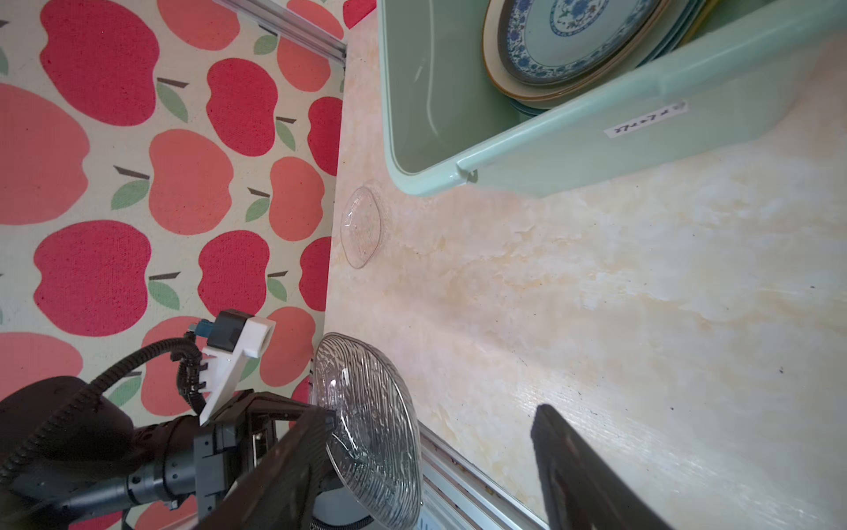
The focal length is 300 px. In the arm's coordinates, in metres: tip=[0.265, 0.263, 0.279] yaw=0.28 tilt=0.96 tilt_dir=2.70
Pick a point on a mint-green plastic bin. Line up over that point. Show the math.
Mint-green plastic bin: pixel (457, 135)
Where the gripper would land: (634, 331)
Gap right in the image ≈ -0.104 m
Gap up in the image ≈ 0.174 m
Image right, in the arm's axes = (cos(yaw), sin(yaw)) = (cos(0.28), sin(0.28)) = (0.961, 0.276)
Image up, in the arm's axes = (-sin(yaw), cos(yaw)) = (-0.276, 0.961)
Move = gap right × image right + gap up × image up = -0.104 × (0.961, 0.276) + 0.174 × (-0.276, 0.961) = (-0.148, 0.139) m
Target = tip + move = (0.265, 0.263) + (-0.148, 0.139) = (0.117, 0.402) m
Distance to move = √((-0.148)² + 0.139²) = 0.203 m
Lined up to begin with (within 0.02 m)? 0.203 ≥ 0.02, so no
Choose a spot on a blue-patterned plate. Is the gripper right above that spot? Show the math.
Blue-patterned plate: pixel (557, 37)
Where the gripper would land: (634, 331)
Gap right in the image ≈ -0.031 m
Gap up in the image ≈ 0.260 m
Image right, in the arm's axes = (cos(yaw), sin(yaw)) = (cos(0.28), sin(0.28)) = (0.961, 0.276)
Image up, in the arm's axes = (-sin(yaw), cos(yaw)) = (-0.276, 0.961)
Move = gap right × image right + gap up × image up = -0.031 × (0.961, 0.276) + 0.260 × (-0.276, 0.961) = (-0.102, 0.241) m
Target = tip + move = (0.265, 0.263) + (-0.102, 0.241) = (0.163, 0.504) m
Distance to move = √((-0.102)² + 0.241²) = 0.262 m
Lined up (within 0.02 m)? 0.262 ≥ 0.02, so no
